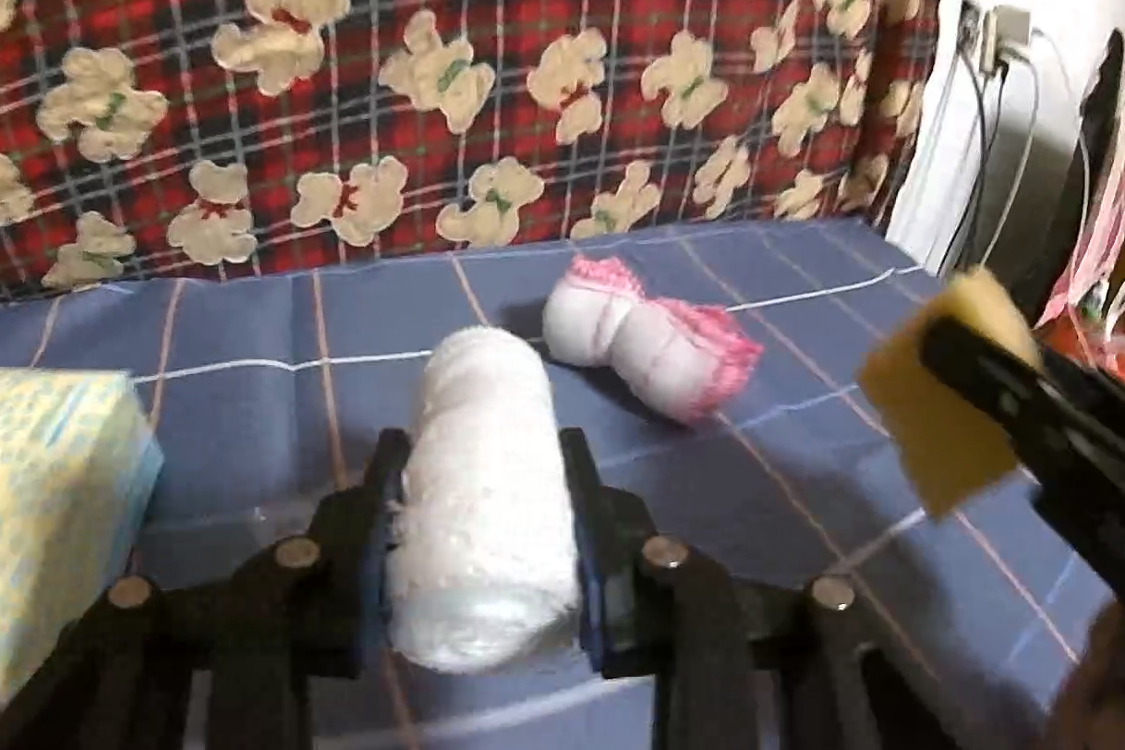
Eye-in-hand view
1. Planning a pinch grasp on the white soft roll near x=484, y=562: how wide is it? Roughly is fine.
Approximately 3 centimetres
